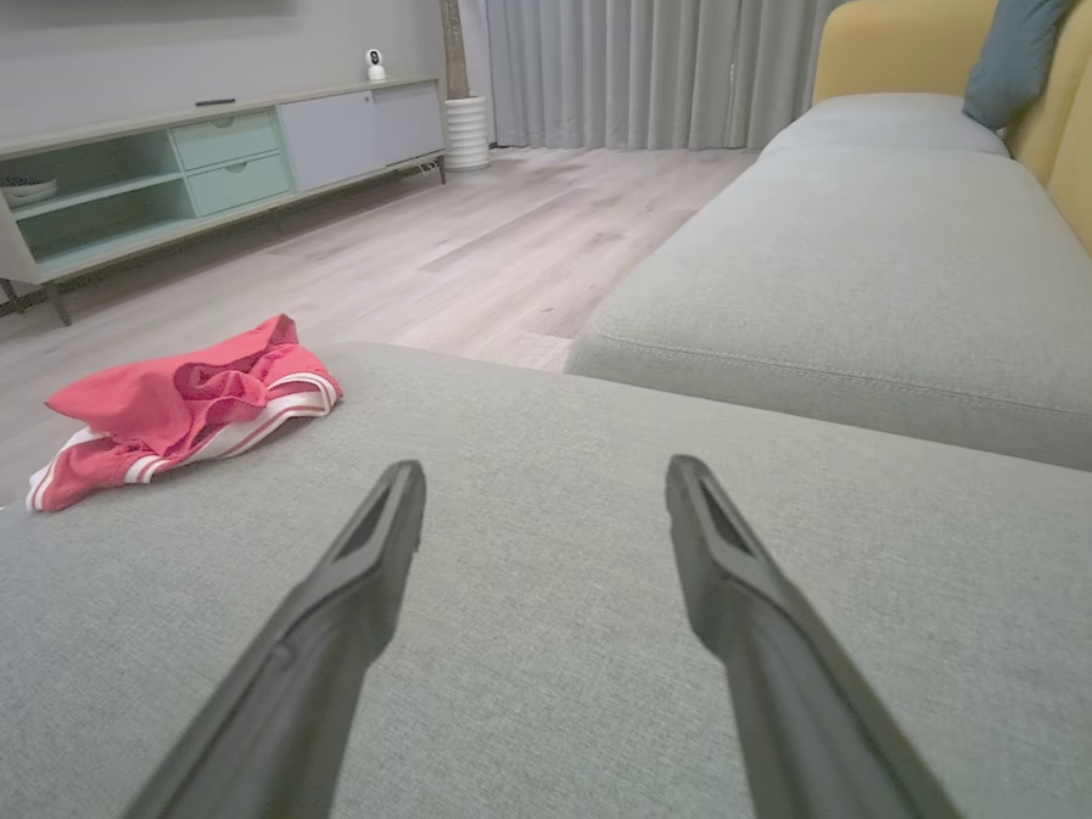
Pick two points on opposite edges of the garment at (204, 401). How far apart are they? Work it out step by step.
Actual size ≈ 21.4 cm
Edges: (62, 446), (323, 365)
Size in the image = sqrt((323 - 62)^2 + (446 - 365)^2) = 273 px
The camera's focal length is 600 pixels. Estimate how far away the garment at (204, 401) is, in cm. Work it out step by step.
Depth = focal length * actual size / size in the image = 600 * 21.4 / 273 = 47.0 cm
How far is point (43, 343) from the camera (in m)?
1.694
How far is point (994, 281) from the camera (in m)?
0.634
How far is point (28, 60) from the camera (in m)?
1.810
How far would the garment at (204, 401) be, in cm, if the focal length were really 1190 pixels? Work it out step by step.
Depth = focal length * actual size / size in the image = 1190 * 21.4 / 273 = 93.3 cm
